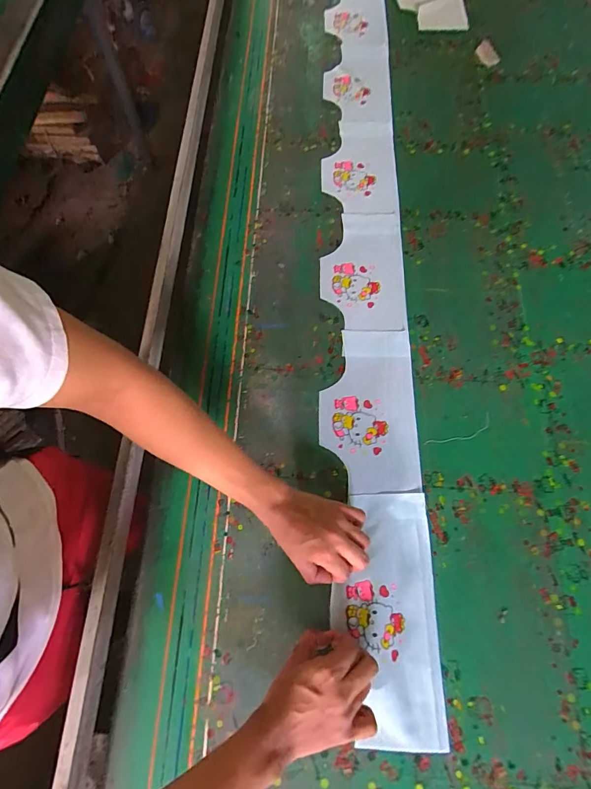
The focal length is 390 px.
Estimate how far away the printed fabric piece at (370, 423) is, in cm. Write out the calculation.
Edge pixels: (359, 331), (373, 494)
Real size: about 26.3 cm
Size in the image = sqrt((373 - 359)^2 + (494 - 331)^2) = 164 px
Distance from the camera = focal length * real size / size in the image = 390 * 26.3 / 164 = 62.5 cm
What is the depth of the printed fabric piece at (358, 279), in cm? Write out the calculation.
Edge pixels: (363, 215), (363, 331)
Real size: about 21.3 cm
Size in the image = 331 - 215 = 116 px
Distance from the camera = focal length * real size / size in the image = 390 * 21.3 / 116 = 71.6 cm
